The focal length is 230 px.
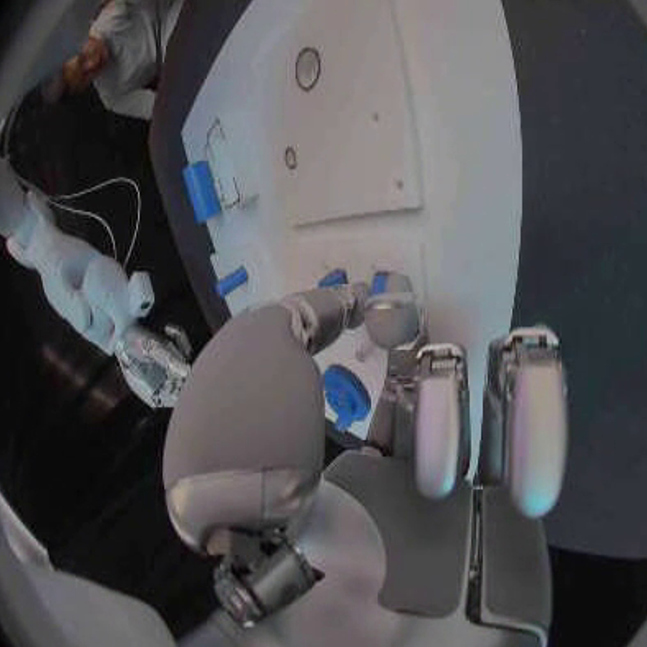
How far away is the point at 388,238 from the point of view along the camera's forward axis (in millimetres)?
126

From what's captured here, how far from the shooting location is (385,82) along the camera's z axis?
0.270ft

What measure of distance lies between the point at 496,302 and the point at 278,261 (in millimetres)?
182

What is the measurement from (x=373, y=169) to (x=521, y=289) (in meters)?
0.095

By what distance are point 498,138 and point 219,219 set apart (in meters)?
0.293

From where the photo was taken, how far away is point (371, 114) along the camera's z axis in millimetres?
94

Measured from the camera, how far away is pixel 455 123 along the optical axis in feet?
0.246

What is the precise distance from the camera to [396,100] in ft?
0.275

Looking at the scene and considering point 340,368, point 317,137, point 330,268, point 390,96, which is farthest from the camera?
point 340,368

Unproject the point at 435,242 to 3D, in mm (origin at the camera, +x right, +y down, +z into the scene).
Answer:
(60, -36, 108)

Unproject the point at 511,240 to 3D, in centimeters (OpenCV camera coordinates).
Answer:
(8.9, -3.3, 8.0)

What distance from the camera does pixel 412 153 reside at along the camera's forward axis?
0.300 ft

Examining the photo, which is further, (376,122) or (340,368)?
(340,368)

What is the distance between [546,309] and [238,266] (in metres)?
0.302

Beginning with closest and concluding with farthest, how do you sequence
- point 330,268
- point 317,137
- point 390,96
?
point 390,96 < point 317,137 < point 330,268

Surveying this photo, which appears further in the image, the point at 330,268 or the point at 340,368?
the point at 340,368

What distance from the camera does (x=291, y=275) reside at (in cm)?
20.4

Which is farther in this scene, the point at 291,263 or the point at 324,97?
the point at 291,263

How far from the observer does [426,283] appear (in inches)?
4.81

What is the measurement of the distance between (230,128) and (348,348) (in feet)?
0.646

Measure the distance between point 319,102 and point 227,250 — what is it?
0.212 meters

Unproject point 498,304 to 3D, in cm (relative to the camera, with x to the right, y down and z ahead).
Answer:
(9.4, -0.9, 9.6)

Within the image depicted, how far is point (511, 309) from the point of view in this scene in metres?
0.092
